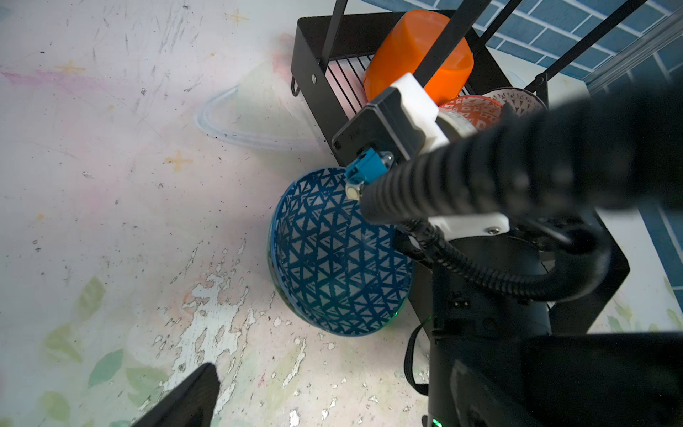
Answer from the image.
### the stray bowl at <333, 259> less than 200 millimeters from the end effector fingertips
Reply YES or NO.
YES.

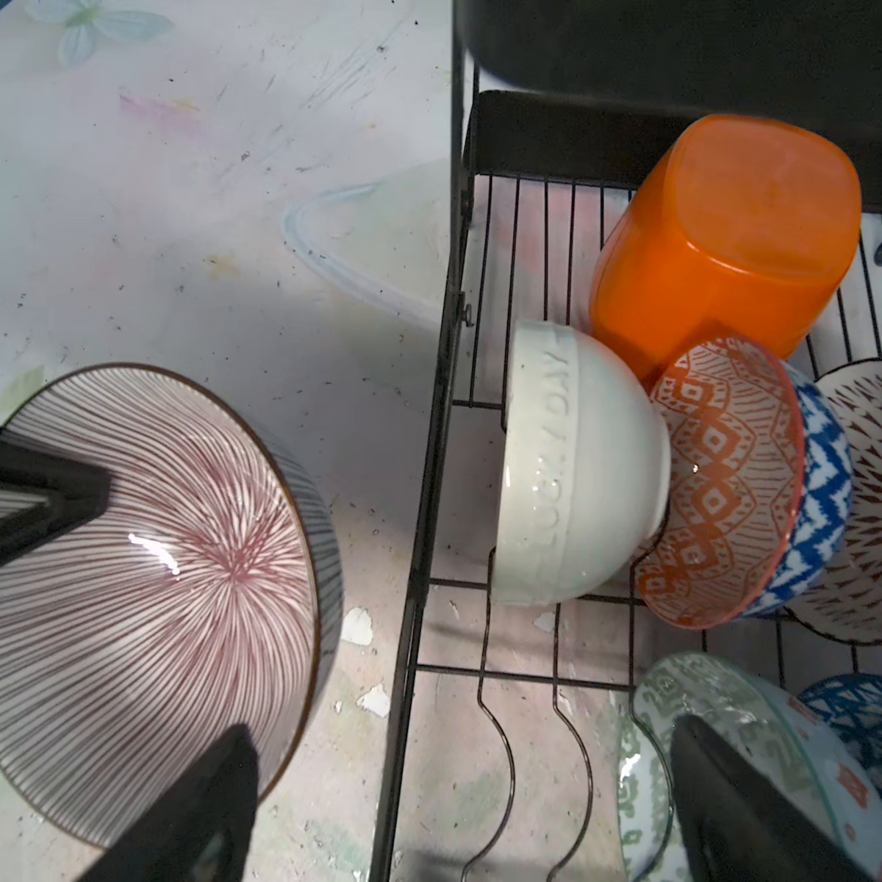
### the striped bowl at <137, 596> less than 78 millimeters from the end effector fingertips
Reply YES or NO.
NO.

